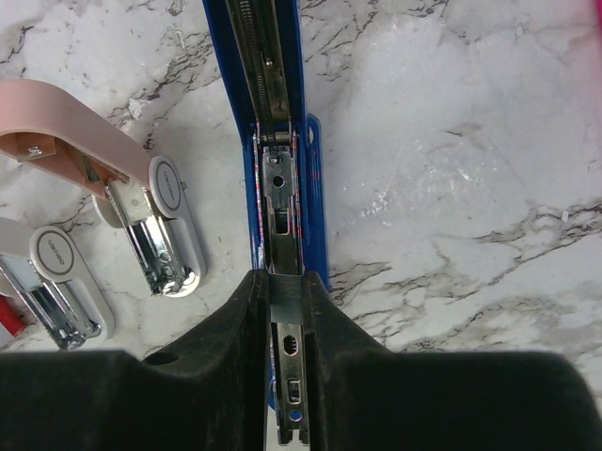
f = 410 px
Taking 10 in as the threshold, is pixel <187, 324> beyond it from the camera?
no

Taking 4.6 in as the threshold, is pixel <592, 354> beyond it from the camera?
yes

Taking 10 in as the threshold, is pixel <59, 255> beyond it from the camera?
no

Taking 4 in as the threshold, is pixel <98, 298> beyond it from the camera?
yes

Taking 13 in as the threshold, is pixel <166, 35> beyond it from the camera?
no

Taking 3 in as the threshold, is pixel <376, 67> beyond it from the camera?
yes

